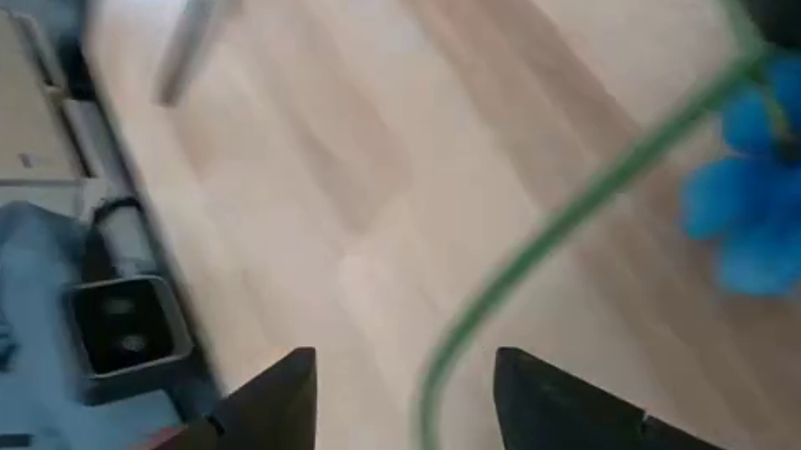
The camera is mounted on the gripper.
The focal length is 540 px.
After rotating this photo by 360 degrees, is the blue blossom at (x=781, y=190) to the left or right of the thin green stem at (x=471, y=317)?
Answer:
right
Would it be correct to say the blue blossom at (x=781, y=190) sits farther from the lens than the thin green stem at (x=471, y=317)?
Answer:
no
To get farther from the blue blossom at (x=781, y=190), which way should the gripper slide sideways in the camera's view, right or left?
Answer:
left
